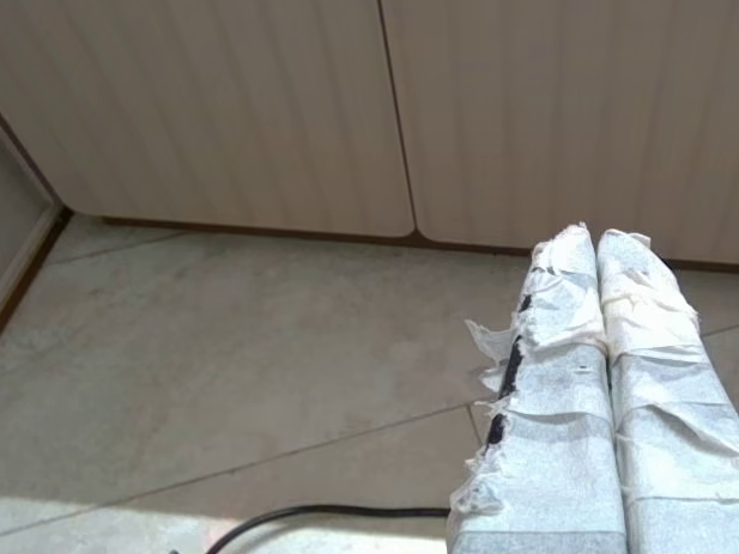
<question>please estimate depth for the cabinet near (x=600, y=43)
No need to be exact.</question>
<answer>66 cm</answer>
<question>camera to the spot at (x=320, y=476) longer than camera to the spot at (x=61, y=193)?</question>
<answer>Nope</answer>
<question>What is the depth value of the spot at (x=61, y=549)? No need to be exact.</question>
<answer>82 cm</answer>
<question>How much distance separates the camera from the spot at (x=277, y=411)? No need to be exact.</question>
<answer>87 cm</answer>
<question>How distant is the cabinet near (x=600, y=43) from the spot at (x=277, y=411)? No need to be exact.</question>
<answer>50 cm</answer>
